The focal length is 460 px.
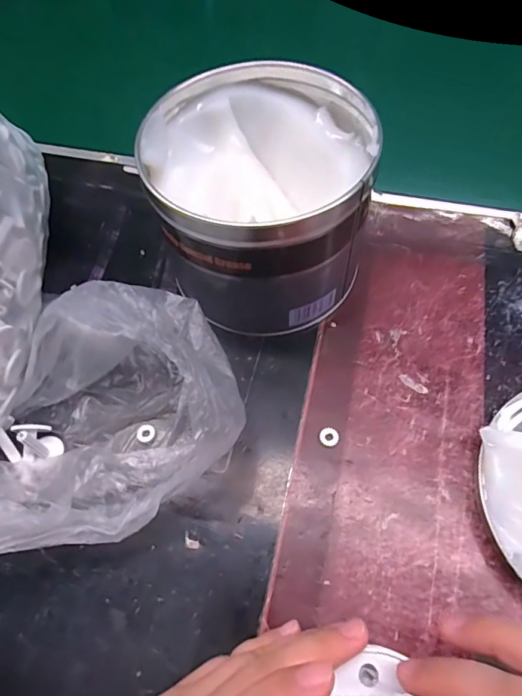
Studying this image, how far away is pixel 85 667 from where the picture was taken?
0.721 ft

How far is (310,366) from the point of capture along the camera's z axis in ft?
0.938

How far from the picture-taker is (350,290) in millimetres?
310

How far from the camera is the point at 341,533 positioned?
0.787ft

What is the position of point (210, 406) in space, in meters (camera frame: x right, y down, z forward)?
(-0.022, 0.025, 0.200)

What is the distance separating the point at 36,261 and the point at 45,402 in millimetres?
84

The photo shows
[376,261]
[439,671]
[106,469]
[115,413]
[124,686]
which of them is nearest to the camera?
[439,671]

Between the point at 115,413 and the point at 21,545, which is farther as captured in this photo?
the point at 115,413

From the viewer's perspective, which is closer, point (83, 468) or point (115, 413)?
point (83, 468)

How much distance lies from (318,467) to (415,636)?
0.090 meters

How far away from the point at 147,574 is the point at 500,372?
231 mm

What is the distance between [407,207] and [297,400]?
0.587 feet

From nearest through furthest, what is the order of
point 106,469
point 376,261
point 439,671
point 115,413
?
point 439,671, point 106,469, point 115,413, point 376,261

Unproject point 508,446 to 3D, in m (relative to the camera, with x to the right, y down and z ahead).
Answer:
(0.128, 0.051, 0.237)

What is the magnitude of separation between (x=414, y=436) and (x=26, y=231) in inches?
9.82

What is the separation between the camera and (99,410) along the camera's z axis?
27.8cm

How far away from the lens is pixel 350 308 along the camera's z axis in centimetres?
30.4

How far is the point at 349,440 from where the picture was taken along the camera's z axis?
10.32 inches

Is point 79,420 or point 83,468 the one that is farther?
point 79,420

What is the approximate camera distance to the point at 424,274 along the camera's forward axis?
315 mm

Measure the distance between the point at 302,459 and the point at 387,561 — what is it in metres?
0.066

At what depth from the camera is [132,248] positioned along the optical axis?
33.7cm

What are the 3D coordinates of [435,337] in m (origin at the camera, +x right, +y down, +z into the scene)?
(0.111, -0.007, 0.292)
